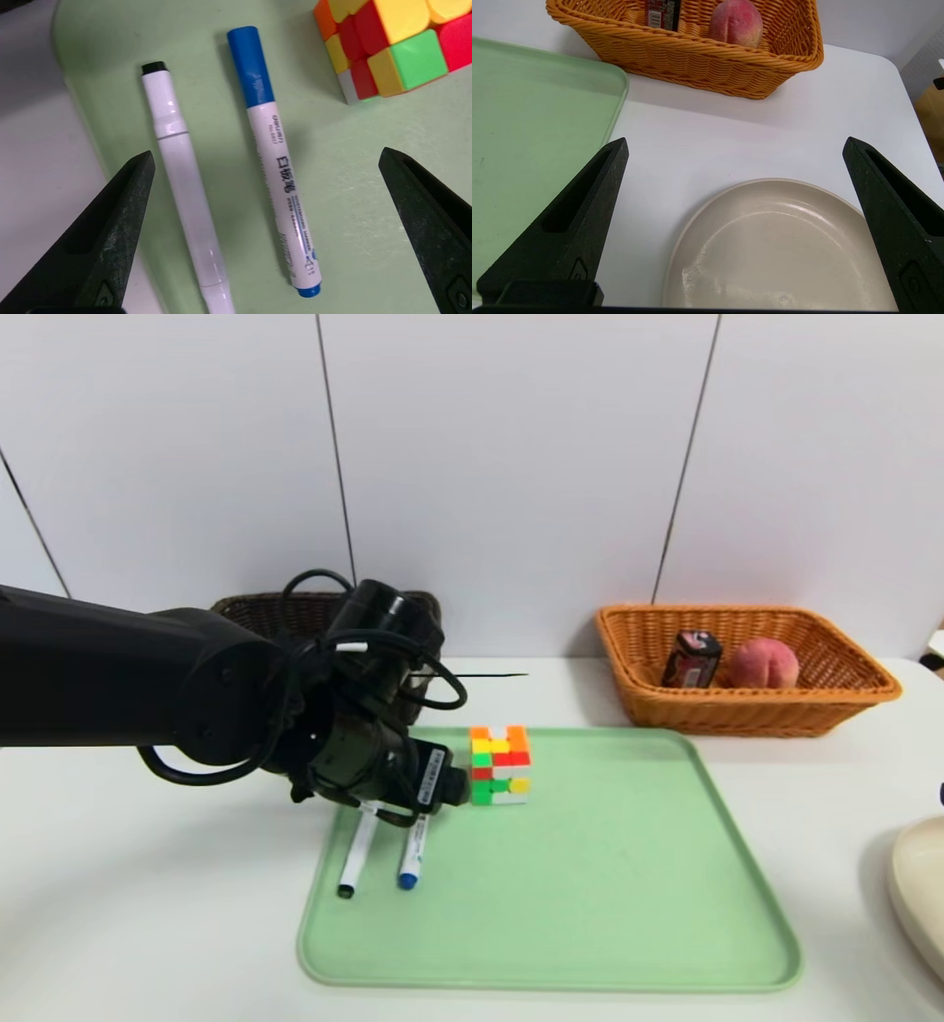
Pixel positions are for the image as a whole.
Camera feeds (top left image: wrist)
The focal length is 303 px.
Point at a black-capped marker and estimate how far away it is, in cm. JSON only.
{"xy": [181, 187], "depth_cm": 15.4}
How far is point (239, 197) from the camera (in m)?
0.17
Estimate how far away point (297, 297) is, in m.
0.18
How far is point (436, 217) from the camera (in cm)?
8.4
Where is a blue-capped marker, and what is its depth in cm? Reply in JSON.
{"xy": [277, 173], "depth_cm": 15.4}
